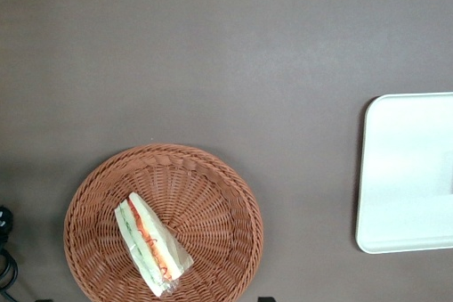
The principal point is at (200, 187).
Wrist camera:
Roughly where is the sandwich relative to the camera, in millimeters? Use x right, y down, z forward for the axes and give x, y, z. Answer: (-67, 90, 464)
